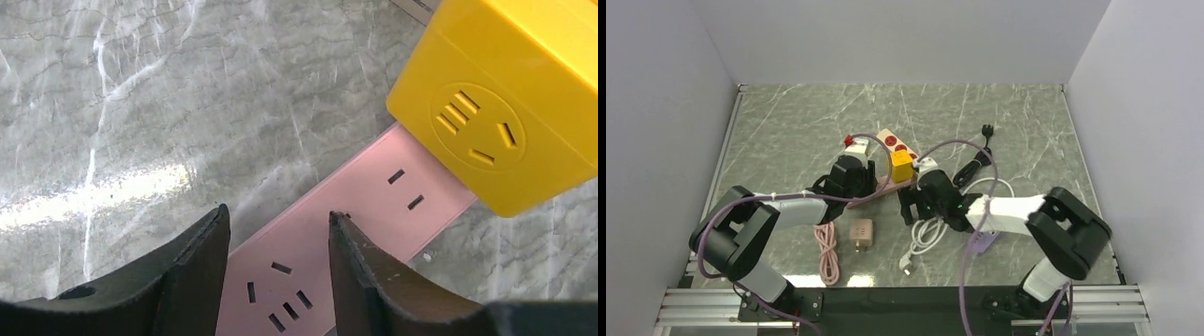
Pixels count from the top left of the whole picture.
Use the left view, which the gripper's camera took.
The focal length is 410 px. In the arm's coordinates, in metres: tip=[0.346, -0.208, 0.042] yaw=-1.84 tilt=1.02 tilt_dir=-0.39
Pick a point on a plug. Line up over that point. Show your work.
Plug: pixel (527, 62)
Where the gripper would land: (276, 219)
Offset right in the image ≈ 0.047 m
Offset up in the image ≈ 0.036 m
Image right, in the arm's axes = (cos(yaw), sin(yaw)) = (cos(-1.84), sin(-1.84)) = (-0.266, -0.964)
Image up, in the arm's axes = (-sin(yaw), cos(yaw)) = (0.964, -0.266)
Move = offset right * image right + offset up * image up = 0.047 * (-0.266, -0.964) + 0.036 * (0.964, -0.266) = (0.022, -0.055) m
New position = tip + move = (0.346, -0.208) + (0.022, -0.055) = (0.368, -0.263) m
Length of the move = sqrt(0.022^2 + (-0.055)^2) = 0.059 m
Lined up to begin with (within 0.02 m)? 0.059 >= 0.02, so no
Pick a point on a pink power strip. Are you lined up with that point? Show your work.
Pink power strip: pixel (307, 274)
Where the gripper would land: (276, 219)
Offset right in the image ≈ 0.012 m
Offset up in the image ≈ -0.020 m
Image right, in the arm's axes = (cos(yaw), sin(yaw)) = (cos(-1.84), sin(-1.84)) = (-0.266, -0.964)
Image up, in the arm's axes = (-sin(yaw), cos(yaw)) = (0.964, -0.266)
Move = offset right * image right + offset up * image up = 0.012 * (-0.266, -0.964) + (-0.020) * (0.964, -0.266) = (-0.022, -0.006) m
New position = tip + move = (0.346, -0.208) + (-0.022, -0.006) = (0.324, -0.214) m
Length of the move = sqrt((-0.022)^2 + (-0.006)^2) = 0.023 m
Lined up (within 0.02 m)? 0.023 >= 0.02, so no
